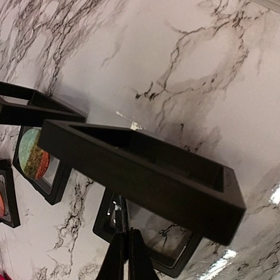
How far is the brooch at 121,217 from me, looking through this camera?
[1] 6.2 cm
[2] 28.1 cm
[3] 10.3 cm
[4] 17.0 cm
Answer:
[3] 10.3 cm
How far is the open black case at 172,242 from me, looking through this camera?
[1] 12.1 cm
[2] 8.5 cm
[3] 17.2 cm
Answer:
[1] 12.1 cm
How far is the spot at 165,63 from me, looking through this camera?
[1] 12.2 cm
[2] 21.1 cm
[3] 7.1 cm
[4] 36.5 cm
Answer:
[1] 12.2 cm
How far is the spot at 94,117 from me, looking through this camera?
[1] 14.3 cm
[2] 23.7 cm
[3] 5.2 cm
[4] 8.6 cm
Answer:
[1] 14.3 cm
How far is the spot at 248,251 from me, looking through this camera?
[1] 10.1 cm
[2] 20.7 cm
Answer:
[1] 10.1 cm
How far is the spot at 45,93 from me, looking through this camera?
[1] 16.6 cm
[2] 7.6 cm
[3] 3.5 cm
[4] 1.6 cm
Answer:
[1] 16.6 cm
